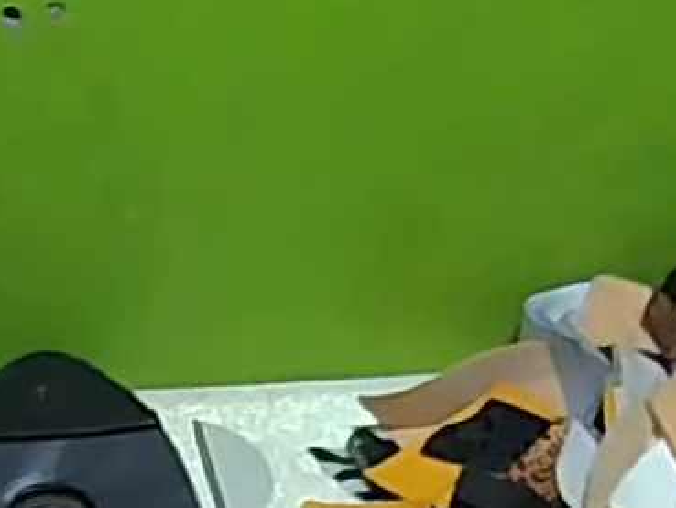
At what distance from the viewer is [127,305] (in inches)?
33.98

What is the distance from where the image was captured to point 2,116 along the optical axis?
0.753 metres

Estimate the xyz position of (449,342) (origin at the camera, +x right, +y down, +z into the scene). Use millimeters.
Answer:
(79, 63, 949)

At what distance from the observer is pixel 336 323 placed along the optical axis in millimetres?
918

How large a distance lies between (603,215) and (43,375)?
38.2 cm

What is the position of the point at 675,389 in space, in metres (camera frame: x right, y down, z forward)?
(0.197, 0.080, 0.791)

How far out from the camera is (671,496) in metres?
0.749

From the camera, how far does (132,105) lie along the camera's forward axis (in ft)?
2.466

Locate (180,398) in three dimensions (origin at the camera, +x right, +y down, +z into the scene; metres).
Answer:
(-0.107, 0.098, 0.893)

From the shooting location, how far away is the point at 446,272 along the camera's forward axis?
0.908 m

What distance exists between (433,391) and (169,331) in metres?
0.179

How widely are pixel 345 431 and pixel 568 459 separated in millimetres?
146

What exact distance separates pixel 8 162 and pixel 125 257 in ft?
0.330

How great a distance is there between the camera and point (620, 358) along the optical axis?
83.8cm

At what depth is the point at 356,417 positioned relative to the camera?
88.5 cm

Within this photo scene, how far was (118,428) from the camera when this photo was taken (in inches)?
31.87
